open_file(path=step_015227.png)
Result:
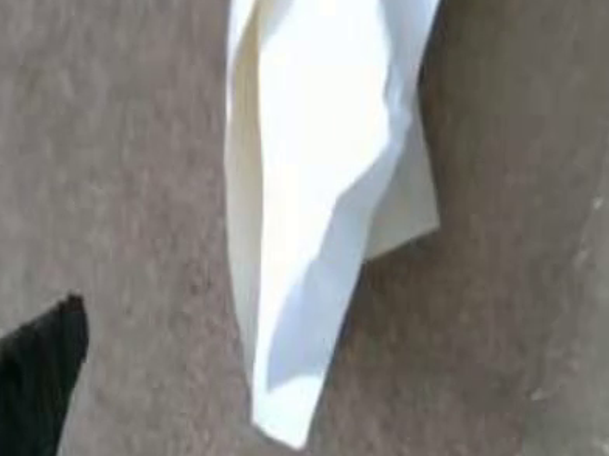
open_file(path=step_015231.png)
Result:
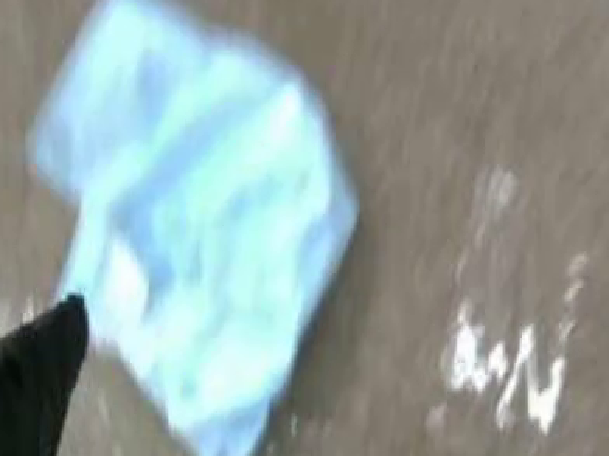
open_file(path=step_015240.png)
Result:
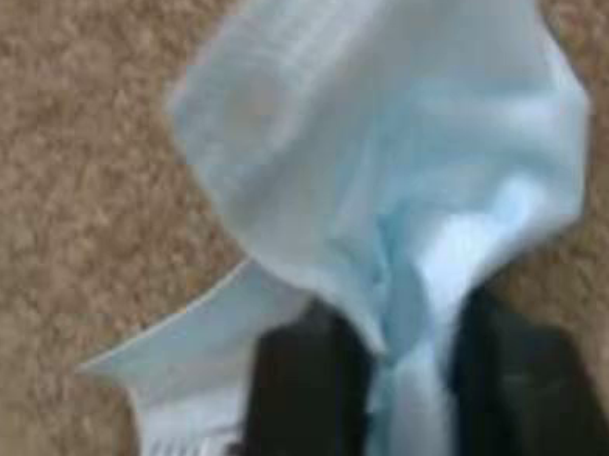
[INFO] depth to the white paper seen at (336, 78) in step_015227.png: 19.6 cm
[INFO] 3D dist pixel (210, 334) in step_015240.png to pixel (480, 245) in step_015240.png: 5.1 cm
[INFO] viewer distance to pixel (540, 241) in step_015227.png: 23.7 cm
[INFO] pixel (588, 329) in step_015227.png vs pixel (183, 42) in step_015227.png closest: Pixel (588, 329) in step_015227.png
